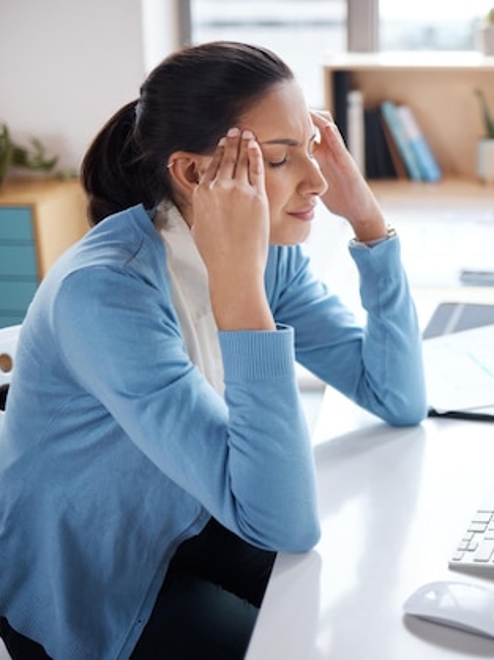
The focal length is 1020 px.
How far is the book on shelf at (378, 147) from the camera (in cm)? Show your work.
Edges: (373, 108), (381, 179)
True span ≈ 21.8 cm
Span in pixels = √((381 - 373)² + (179 - 108)²) = 71 px
Distance = focal length × true span / span in pixels = 1020 × 21.8 / 71 = 313.2 cm
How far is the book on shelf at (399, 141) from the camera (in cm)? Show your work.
Edges: (384, 101), (418, 181)
True span ≈ 26.0 cm
Span in pixels = √((418 - 384)² + (181 - 101)²) = 87 px
Distance = focal length × true span / span in pixels = 1020 × 26.0 / 87 = 304.8 cm
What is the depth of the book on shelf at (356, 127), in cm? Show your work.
Edges: (358, 90), (358, 167)
True span ≈ 22.7 cm
Span in pixels = 167 - 90 = 77 px
Distance = focal length × true span / span in pixels = 1020 × 22.7 / 77 = 300.7 cm
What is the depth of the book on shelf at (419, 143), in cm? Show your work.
Edges: (399, 105), (436, 181)
True span ≈ 25.6 cm
Span in pixels = √((436 - 399)² + (181 - 105)²) = 85 px
Distance = focal length × true span / span in pixels = 1020 × 25.6 / 85 = 307.2 cm
